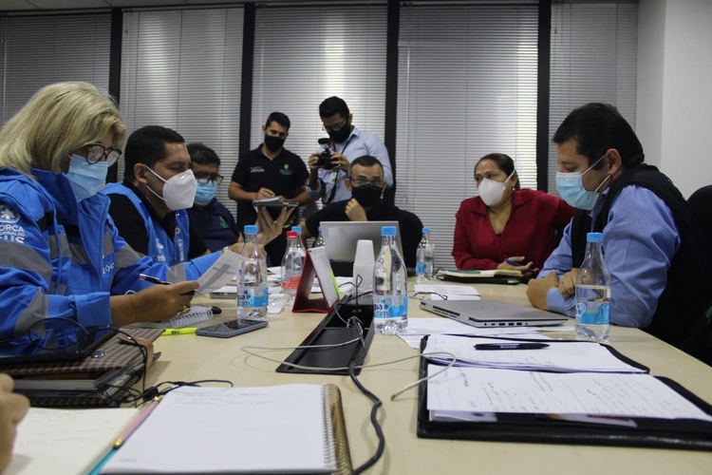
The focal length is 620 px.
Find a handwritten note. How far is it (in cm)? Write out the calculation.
Location: (530, 357)
Edges: (425, 348), (644, 370)
Size in pixels = √((644 − 425)² + (370 − 348)²) = 220 px
Actual size ≈ 30.7 cm
Distance from the camera = focal length × actual size / size in pixels = 620 × 30.7 / 220 = 86.5 cm
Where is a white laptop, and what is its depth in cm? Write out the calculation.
Location: (491, 313)
Edges: (421, 306), (567, 319)
Size in pixels = √((567 − 421)² + (319 − 306)²) = 147 px
Actual size ≈ 27.1 cm
Distance from the camera = focal length × actual size / size in pixels = 620 × 27.1 / 147 = 114.3 cm
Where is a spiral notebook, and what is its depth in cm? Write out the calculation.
Location: (180, 319)
Edges: (129, 326), (212, 313)
Size in pixels = √((212 − 129)² + (326 − 313)²) = 84 px
Actual size ≈ 15.6 cm
Distance from the camera = focal length × actual size / size in pixels = 620 × 15.6 / 84 = 115.1 cm
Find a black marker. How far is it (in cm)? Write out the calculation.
Location: (511, 346)
Edges: (475, 346), (548, 346)
Size in pixels = 548 − 475 = 73 px
Actual size ≈ 10.7 cm
Distance from the camera = focal length × actual size / size in pixels = 620 × 10.7 / 73 = 90.9 cm
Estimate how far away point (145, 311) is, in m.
1.06
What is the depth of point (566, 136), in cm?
142.1
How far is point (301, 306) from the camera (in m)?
1.28
